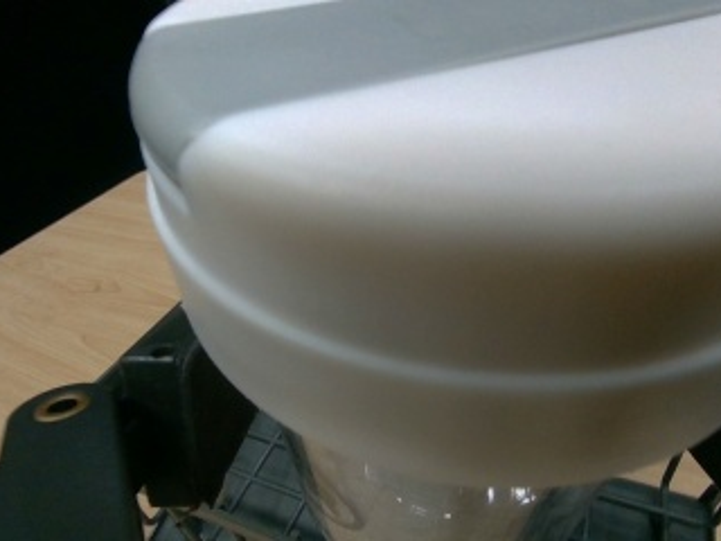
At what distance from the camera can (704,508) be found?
181 mm

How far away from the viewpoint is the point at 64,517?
0.166 ft

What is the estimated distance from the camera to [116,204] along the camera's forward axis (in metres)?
0.551

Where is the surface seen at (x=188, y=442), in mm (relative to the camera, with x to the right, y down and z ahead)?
(-25, 25, 73)

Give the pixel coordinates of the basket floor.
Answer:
(262, 492)

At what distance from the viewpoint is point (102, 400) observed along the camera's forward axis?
0.067 m

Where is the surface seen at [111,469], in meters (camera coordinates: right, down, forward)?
(-0.027, 0.022, 0.056)

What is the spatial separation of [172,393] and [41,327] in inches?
15.37

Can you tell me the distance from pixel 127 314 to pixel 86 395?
0.355 m

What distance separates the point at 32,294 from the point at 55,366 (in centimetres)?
10.8

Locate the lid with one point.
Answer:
[510,226]

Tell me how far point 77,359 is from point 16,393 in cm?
3.9

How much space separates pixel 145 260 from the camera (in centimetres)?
45.3

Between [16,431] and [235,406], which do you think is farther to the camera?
[235,406]

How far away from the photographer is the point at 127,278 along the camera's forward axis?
17.12 inches

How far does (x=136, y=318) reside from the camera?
388mm

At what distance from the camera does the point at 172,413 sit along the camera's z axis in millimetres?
72

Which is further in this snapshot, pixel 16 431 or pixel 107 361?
pixel 107 361
